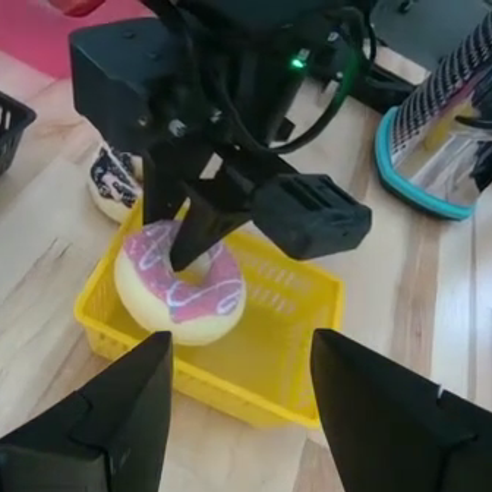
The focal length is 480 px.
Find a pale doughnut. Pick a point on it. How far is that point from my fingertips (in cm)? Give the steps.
Where the fingertips would meet: at (249, 351), depth ≈ 11.0 cm
Pale doughnut: at (174, 306), depth ≈ 25.8 cm
Ahead = object depth − fingertip depth = 25.8 − 11.0 = 14.8 cm
Right of the fingertips ≈ -2.7 cm
Down from the fingertips ≈ 0.2 cm
Straight-line distance = √(ahead² + right² + down²) = √(14.8² + (-2.7)² + 0.2²) = 15.0 cm
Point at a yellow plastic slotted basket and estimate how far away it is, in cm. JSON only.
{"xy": [265, 368], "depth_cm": 33.9}
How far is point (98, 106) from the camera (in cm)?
19.0
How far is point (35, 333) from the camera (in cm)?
30.2
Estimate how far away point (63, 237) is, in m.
0.35
